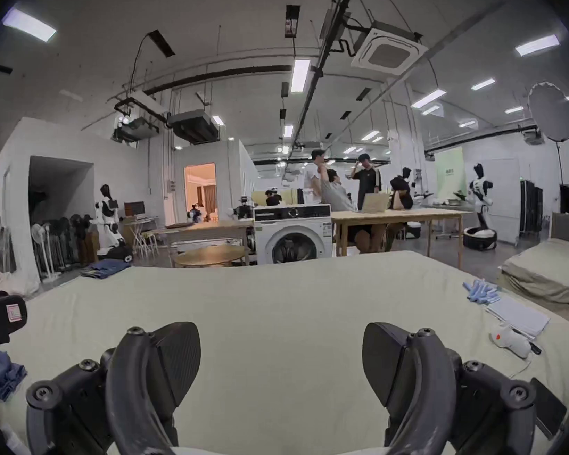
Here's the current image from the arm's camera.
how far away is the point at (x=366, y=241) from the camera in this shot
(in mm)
2087
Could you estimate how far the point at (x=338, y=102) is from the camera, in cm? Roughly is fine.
730
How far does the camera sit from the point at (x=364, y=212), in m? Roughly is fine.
1.82
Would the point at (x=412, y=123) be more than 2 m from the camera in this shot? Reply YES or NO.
YES
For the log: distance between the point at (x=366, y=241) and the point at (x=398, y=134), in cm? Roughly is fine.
556
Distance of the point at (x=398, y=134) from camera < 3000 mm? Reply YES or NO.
NO
